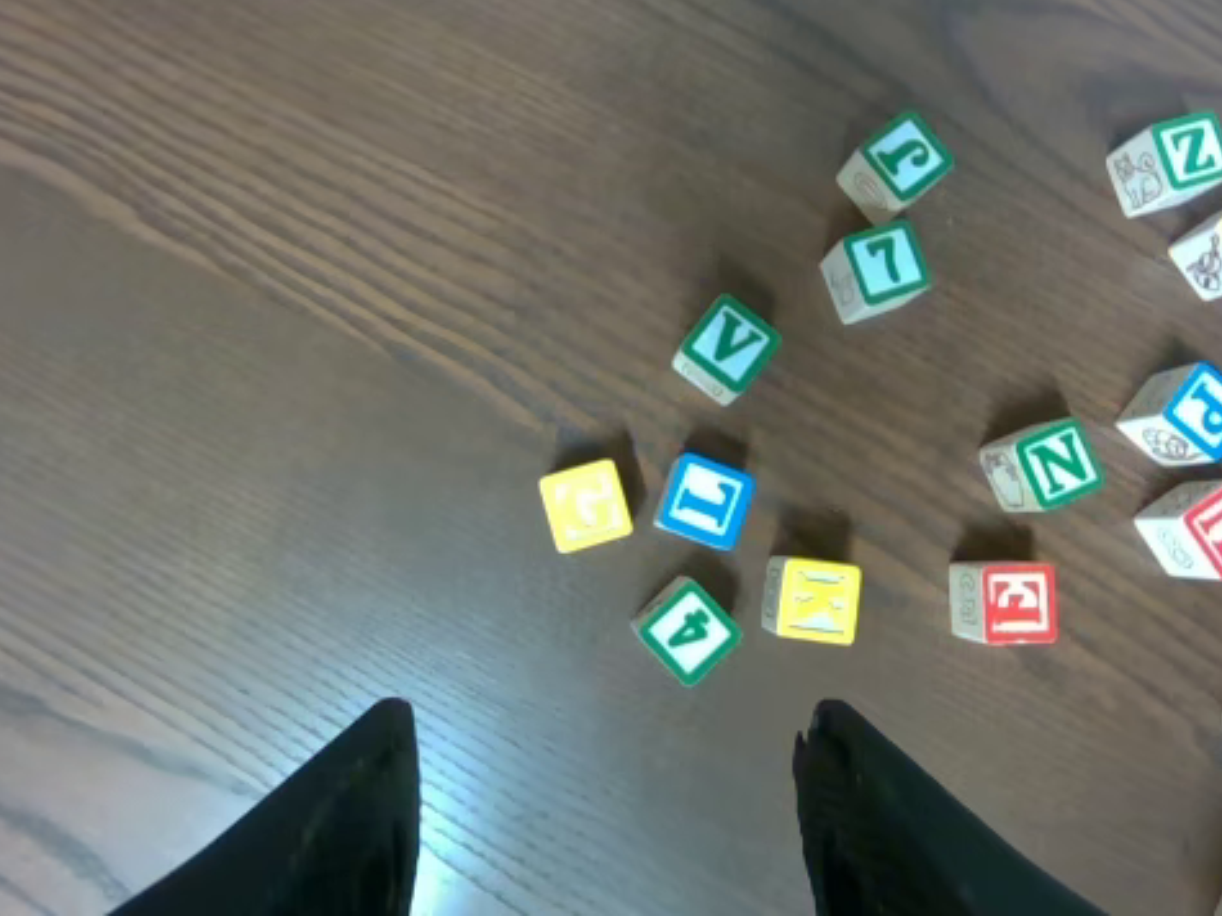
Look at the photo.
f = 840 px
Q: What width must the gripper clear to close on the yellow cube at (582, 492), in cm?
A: For the yellow cube at (582, 492), the width is 3.0 centimetres.
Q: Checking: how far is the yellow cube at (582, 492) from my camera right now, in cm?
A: Along the camera's viewing axis, the yellow cube at (582, 492) is 32.2 centimetres out.
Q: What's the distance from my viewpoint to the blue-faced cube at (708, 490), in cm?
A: Measured from the camera, the blue-faced cube at (708, 490) is 32.3 centimetres away.
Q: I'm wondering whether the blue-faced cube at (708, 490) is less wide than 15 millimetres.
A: no
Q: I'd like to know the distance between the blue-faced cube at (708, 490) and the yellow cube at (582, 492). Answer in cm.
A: The vector from the blue-faced cube at (708, 490) to the yellow cube at (582, 492) has a length of 4.9 centimetres.
